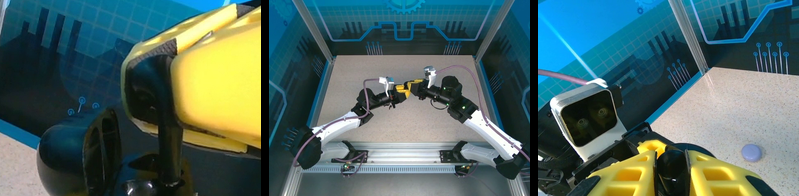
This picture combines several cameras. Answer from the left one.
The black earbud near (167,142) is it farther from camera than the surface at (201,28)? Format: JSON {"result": false}
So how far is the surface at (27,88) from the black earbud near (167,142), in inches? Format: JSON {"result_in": 30.6}
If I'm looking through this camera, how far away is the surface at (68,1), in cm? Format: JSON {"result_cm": 73.1}
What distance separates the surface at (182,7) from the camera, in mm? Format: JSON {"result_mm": 656}
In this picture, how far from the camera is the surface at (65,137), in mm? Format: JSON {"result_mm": 73}
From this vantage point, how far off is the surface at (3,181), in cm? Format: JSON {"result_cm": 60.8}
